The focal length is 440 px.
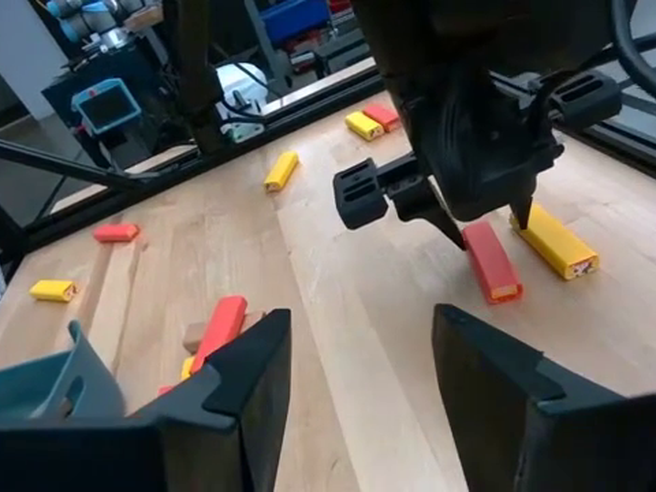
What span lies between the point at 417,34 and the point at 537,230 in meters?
0.175

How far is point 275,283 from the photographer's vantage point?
420 millimetres

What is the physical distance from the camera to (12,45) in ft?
14.485

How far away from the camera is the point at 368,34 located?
246 mm

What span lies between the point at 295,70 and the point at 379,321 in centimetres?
350.8

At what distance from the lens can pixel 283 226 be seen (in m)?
0.491

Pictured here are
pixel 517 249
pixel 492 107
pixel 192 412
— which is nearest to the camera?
pixel 192 412

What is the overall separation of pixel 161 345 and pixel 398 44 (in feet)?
1.064

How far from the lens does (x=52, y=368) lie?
0.371 meters

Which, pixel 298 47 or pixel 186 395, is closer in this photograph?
pixel 186 395

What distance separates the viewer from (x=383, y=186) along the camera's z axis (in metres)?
0.310

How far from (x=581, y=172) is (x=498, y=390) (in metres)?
0.382

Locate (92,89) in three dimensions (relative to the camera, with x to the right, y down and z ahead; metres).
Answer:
(-1.260, -0.836, 2.309)

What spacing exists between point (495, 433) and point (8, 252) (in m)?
0.808

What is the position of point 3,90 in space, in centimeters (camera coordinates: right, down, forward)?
(-361.6, -172.8, 476.0)

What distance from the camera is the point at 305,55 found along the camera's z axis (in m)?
3.611

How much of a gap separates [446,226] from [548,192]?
0.117 meters

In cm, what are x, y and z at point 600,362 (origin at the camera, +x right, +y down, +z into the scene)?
(15.7, 6.8, 25.9)

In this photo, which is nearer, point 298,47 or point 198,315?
point 198,315

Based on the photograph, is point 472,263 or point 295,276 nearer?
point 472,263

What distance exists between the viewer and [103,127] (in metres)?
2.412

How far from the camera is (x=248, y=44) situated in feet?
10.670

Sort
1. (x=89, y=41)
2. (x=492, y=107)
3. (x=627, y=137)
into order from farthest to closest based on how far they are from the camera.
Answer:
1. (x=89, y=41)
2. (x=627, y=137)
3. (x=492, y=107)
